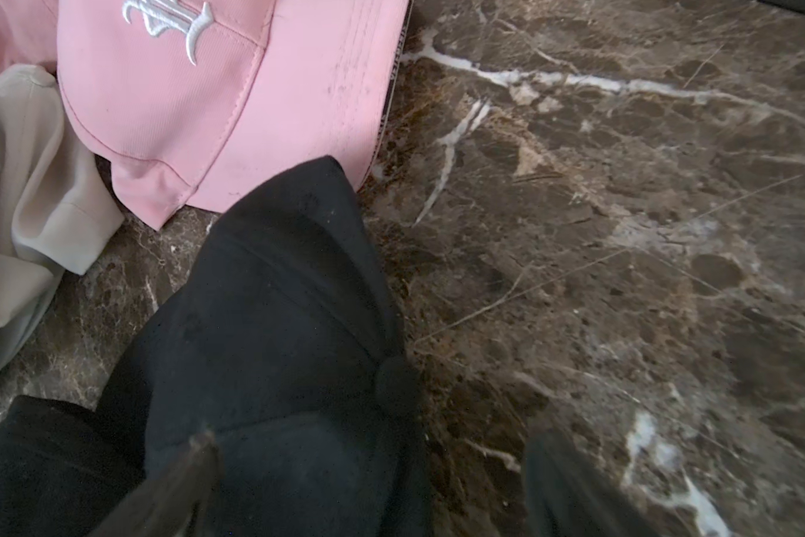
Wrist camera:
> Is the pink cap at [224, 81] at a distance of less than 8 cm from the tips of the gripper fingers? (Y/N)
N
